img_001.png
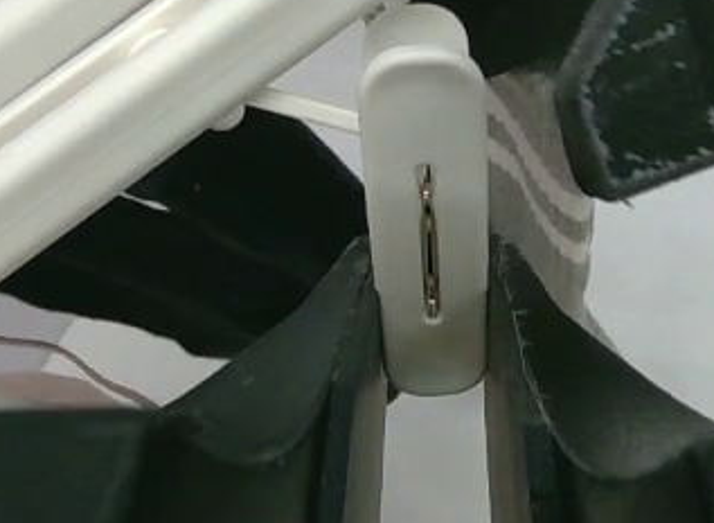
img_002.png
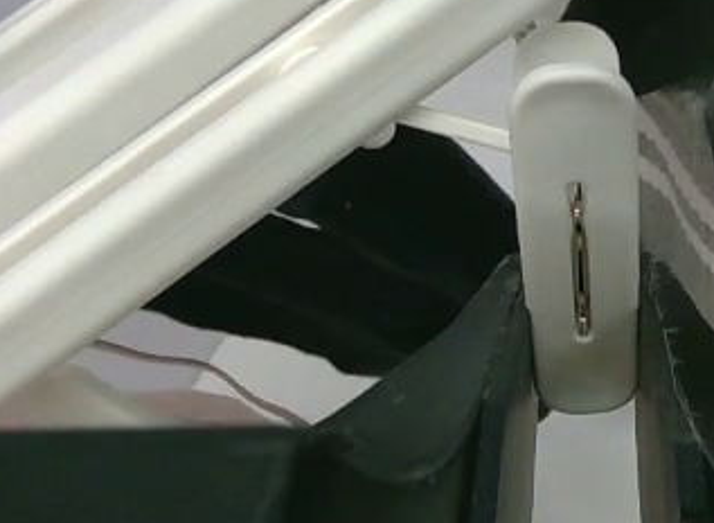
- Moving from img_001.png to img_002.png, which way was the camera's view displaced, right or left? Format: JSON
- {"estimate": "left"}
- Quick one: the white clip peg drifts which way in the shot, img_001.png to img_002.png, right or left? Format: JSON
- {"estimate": "right"}
